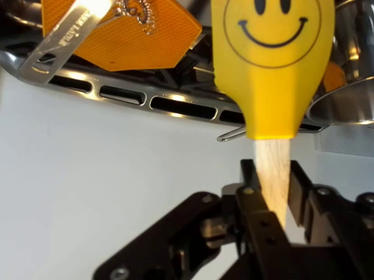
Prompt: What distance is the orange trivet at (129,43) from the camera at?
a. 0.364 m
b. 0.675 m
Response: a

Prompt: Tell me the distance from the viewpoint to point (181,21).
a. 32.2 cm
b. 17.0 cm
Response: a

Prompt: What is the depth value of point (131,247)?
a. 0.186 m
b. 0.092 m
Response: b

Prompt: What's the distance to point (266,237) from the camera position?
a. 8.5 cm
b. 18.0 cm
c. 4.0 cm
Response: a

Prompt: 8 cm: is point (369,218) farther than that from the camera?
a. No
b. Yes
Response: b

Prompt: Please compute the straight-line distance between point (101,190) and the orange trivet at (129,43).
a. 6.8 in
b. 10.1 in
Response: b

